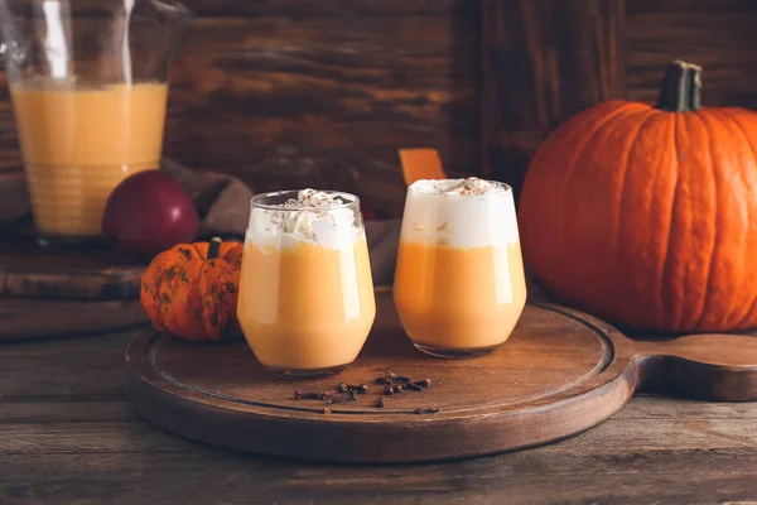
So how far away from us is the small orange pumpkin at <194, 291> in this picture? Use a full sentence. Relative to the camera, the small orange pumpkin at <194, 291> sits at a depth of 977 mm.
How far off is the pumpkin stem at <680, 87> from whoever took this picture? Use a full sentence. The distance between the lens and the pumpkin stem at <680, 87> is 1055 mm.
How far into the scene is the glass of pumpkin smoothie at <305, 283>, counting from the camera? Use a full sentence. In camera coordinates, the glass of pumpkin smoothie at <305, 283> has a depth of 883 mm.
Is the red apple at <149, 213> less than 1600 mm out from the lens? yes
